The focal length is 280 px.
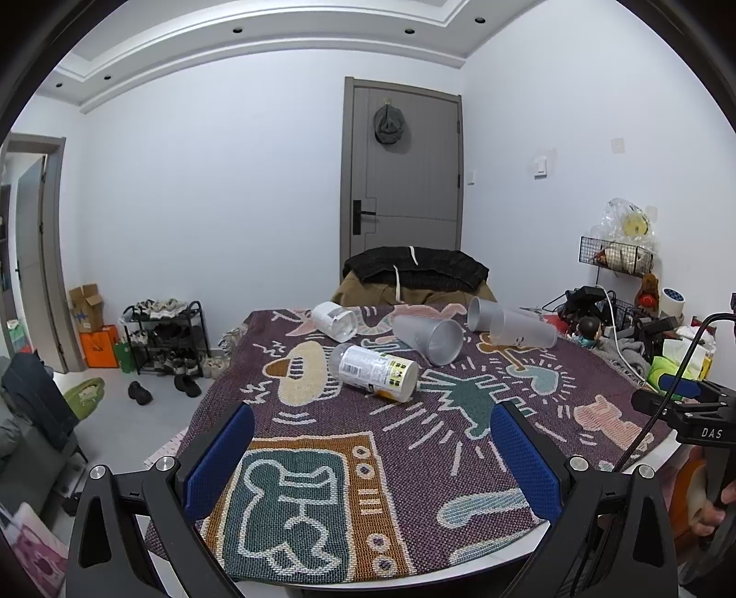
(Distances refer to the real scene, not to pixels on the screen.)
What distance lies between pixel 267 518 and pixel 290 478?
57 millimetres

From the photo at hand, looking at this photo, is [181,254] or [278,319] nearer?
[278,319]

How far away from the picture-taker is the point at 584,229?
0.869m

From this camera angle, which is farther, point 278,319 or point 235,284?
point 235,284

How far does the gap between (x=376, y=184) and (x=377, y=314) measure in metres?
1.366

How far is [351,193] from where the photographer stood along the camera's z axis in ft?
5.655

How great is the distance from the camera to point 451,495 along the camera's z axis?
0.238m

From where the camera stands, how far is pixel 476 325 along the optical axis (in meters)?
0.637

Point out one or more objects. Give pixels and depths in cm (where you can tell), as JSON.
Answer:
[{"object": "frosted cup", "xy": [430, 338], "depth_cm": 47.7}, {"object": "labelled cup", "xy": [375, 371], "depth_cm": 38.7}, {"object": "small clear cup", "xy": [335, 320]}]

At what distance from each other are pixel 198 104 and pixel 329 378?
211.6cm

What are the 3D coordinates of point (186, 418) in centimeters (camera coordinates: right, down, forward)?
(-104.7, 56.4, 128.9)

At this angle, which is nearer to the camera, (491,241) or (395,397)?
(395,397)

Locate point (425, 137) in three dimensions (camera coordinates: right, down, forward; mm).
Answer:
(384, -1280, 1669)

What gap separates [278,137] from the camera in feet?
4.928

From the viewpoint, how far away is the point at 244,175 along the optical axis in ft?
5.060

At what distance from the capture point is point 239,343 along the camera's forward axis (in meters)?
0.493

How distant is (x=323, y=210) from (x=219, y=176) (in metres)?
0.762

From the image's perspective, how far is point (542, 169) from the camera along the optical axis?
3.412 ft
